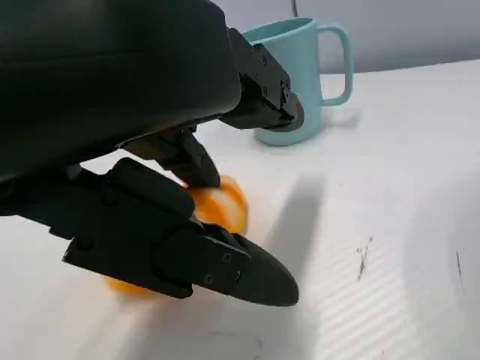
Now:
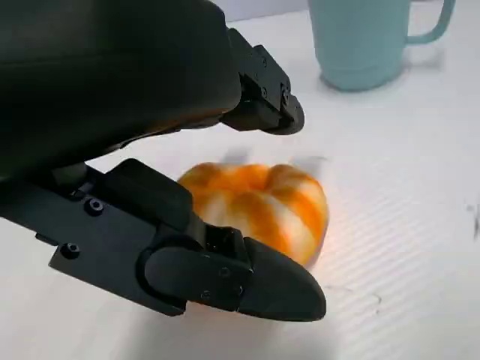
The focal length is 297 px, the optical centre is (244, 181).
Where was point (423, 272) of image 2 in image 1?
[308, 312]
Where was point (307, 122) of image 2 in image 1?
[236, 174]
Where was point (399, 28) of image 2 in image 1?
[311, 93]
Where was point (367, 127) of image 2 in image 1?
[286, 177]
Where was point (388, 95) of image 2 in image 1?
[309, 150]
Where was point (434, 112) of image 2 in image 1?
[344, 164]
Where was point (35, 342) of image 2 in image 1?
out of view
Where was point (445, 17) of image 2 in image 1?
[348, 85]
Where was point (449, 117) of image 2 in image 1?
[356, 168]
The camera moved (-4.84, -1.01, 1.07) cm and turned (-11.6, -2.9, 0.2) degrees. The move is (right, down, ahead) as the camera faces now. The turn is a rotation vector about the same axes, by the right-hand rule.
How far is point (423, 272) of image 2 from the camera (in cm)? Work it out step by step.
Match in image 1: (308, 312)
Lens distortion: small
Corrected for the turn = (308, 312) rotated by (11.6, 2.9, -0.2) degrees = (320, 246)
Shift in x = 320 - 423 = -103 px
Pixels from centre = 320 - 244 = 76 px
Depth = (focal length * move right - pixels from centre * move ahead) / shift = (297 * (-4.84) - 76 * 1.07) / (-103) = (-1437.48 - 81.32) / (-103) = -1518.8 / (-103) = 14.7 cm
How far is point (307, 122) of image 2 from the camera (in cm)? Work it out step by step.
Match in image 1: (236, 174)
Lens distortion: small
Corrected for the turn = (236, 174) rotated by (11.6, 2.9, -0.2) degrees = (251, 113)
Shift in x = 251 - 307 = -56 px
Pixels from centre = 251 - 244 = 7 px
Depth = (focal length * move right - pixels from centre * move ahead) / shift = (297 * (-4.84) - 7 * 1.07) / (-56) = (-1437.48 - 7.49) / (-56) = -1444.97 / (-56) = 25.8 cm
